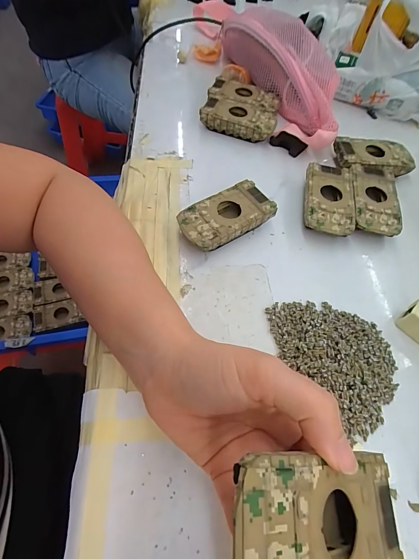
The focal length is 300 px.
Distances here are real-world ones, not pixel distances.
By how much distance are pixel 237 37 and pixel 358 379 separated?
20.02 inches

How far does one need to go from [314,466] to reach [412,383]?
0.591 ft

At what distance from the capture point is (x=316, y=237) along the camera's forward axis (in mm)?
320

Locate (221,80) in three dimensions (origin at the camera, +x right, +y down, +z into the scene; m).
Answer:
(0.016, -0.283, 0.429)

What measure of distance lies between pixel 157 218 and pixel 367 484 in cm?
26.9

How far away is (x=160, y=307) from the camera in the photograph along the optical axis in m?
0.195

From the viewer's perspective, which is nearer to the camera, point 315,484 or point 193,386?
point 315,484

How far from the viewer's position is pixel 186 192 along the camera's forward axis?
34.7 cm

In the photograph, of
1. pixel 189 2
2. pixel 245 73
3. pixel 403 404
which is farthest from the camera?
pixel 189 2

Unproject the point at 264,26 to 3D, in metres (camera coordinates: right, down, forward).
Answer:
(0.074, -0.342, 0.408)

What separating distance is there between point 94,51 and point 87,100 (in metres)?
0.122

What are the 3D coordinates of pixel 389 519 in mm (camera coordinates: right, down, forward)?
(84, 112, 141)

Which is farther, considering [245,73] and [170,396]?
[245,73]

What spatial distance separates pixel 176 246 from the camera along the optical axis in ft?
1.009

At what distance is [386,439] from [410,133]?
1.481ft

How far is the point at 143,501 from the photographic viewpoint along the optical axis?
196mm

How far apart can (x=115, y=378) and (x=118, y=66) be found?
0.849m

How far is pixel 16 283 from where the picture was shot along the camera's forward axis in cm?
56.3

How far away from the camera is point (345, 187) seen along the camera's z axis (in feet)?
1.105

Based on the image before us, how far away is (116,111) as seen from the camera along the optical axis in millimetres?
797

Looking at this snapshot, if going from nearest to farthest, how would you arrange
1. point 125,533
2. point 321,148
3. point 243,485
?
1. point 243,485
2. point 125,533
3. point 321,148

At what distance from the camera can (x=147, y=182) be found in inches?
13.74

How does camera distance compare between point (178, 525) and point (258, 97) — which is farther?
point (258, 97)
